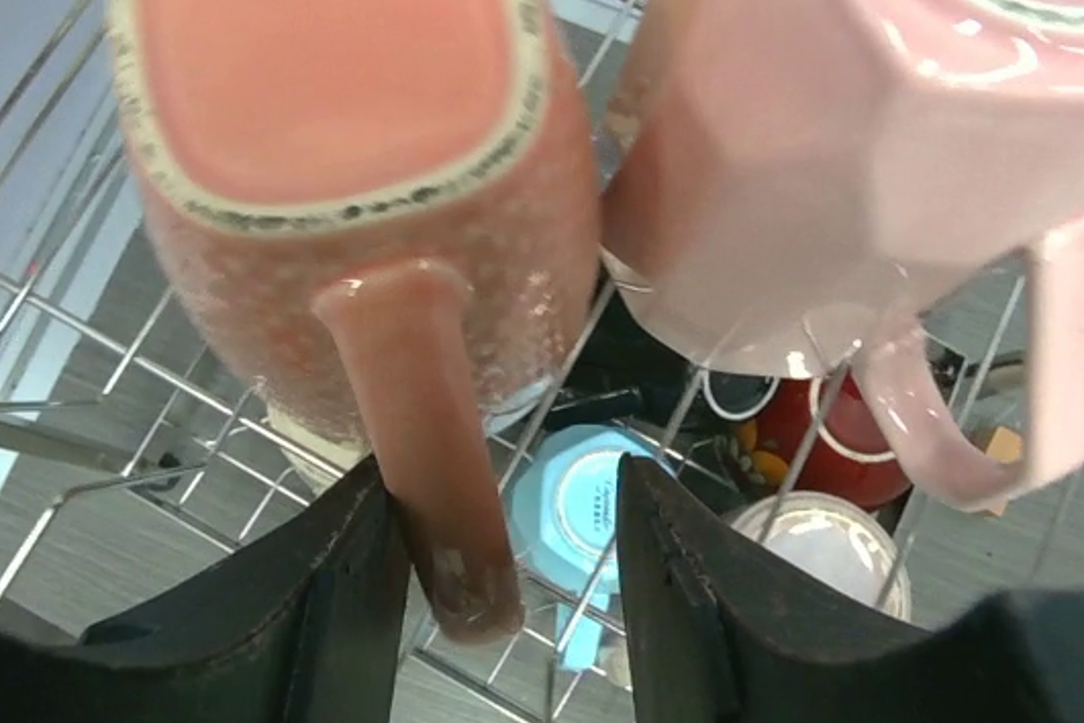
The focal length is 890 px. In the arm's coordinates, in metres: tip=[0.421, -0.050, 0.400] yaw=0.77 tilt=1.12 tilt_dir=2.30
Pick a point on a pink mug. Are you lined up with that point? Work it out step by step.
Pink mug: pixel (356, 113)
Spot straight below the gripper: (466, 554)
Error right in the picture ≈ -0.022 m
Error up in the picture ≈ 0.032 m
Picture right, in the arm's axes = (cos(yaw), sin(yaw)) = (cos(0.77), sin(0.77)) = (0.718, 0.696)
Picture up, in the arm's axes = (-sin(yaw), cos(yaw)) = (-0.696, 0.718)
Move = error right × picture right + error up × picture up = -0.022 × (0.718, 0.696) + 0.032 × (-0.696, 0.718) = (-0.038, 0.008) m
New position = tip + move = (0.421, -0.050) + (-0.038, 0.008) = (0.383, -0.042) m
Length of the move = √((-0.038)² + 0.008²) = 0.039 m
Lined up (within 0.02 m)? 0.039 ≥ 0.02, so no
